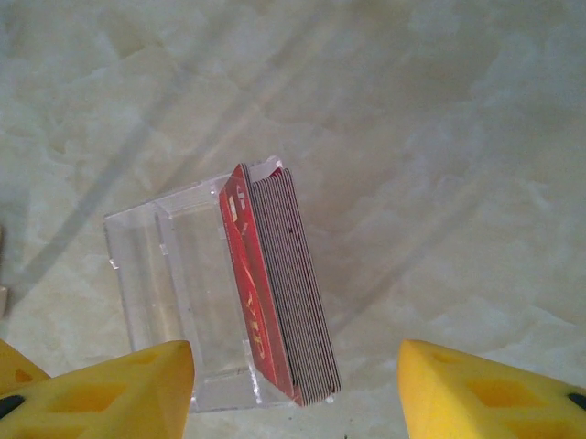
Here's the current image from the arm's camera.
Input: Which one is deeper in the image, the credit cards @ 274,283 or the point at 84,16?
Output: the point at 84,16
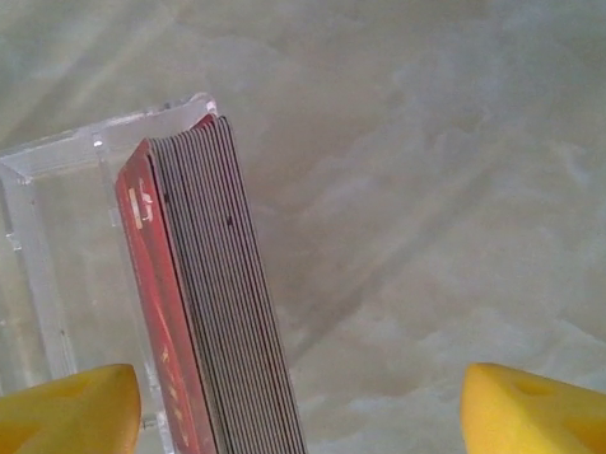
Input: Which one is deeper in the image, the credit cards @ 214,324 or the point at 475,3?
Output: the point at 475,3
